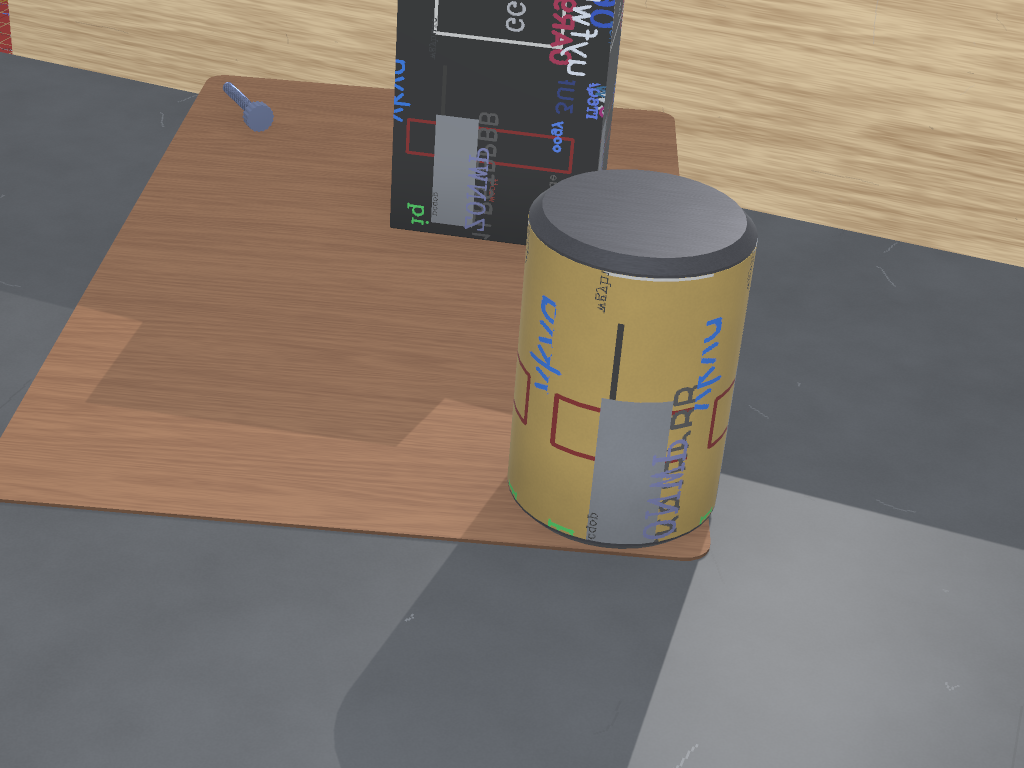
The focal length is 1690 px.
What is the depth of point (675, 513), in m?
0.565
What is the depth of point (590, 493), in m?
0.557
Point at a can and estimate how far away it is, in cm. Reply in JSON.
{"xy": [627, 355], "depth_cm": 52.8}
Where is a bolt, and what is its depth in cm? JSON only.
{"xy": [252, 110], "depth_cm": 84.7}
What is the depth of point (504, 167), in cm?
74.6
